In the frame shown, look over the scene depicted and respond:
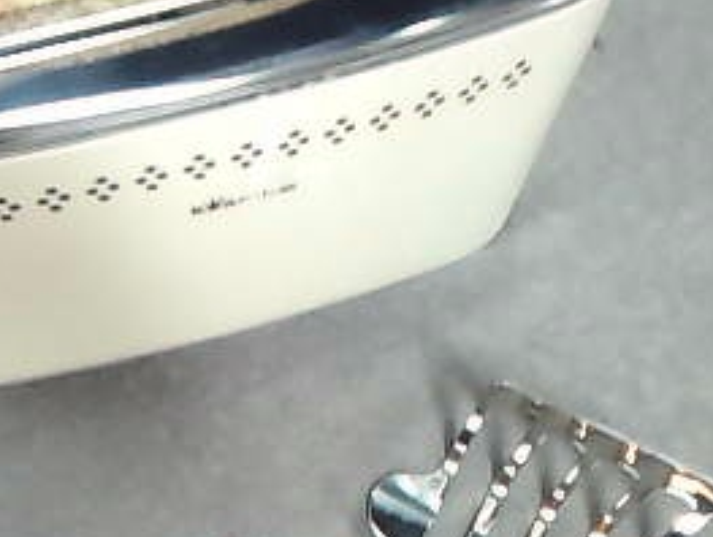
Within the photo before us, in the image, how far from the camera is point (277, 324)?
0.468 m

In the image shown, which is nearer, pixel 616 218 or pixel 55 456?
pixel 55 456

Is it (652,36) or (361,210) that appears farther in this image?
(652,36)

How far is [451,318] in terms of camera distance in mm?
478

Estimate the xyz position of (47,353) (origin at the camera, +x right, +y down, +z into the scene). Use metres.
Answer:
(-0.105, 0.029, 0.411)

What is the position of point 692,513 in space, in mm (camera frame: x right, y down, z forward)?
(121, 89, 457)

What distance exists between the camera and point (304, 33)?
303mm

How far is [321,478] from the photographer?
17.48 inches

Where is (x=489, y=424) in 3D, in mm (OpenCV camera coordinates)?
(49, 58, 460)

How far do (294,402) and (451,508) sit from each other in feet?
0.225

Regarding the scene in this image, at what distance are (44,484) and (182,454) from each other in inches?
2.01

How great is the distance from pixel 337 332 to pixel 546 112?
126mm

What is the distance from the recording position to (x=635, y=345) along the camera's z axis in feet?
1.585

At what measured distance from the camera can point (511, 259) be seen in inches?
19.38

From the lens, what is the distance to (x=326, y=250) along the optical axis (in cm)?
40.3

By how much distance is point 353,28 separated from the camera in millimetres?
306

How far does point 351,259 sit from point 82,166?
5.17 inches

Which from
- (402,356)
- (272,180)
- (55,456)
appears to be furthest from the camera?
(402,356)

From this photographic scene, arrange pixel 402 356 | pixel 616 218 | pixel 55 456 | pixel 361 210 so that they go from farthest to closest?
pixel 616 218
pixel 402 356
pixel 55 456
pixel 361 210

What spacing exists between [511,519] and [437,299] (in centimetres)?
8.9

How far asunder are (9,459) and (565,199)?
0.241 m

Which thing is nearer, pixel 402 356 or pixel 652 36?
pixel 402 356

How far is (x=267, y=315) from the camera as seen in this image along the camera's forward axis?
43.8cm
